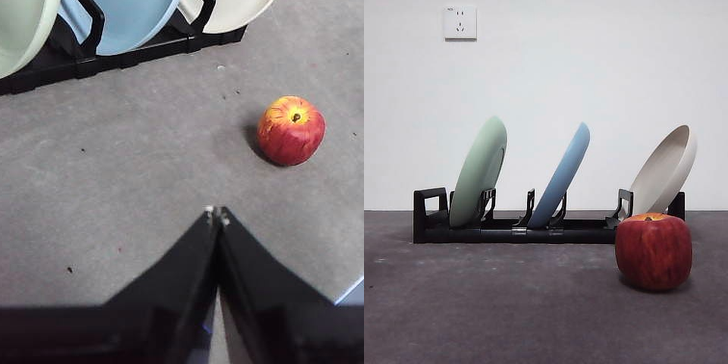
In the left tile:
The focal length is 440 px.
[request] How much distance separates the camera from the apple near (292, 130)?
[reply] That's 45.8 centimeters.
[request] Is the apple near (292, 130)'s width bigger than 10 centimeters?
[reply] No.
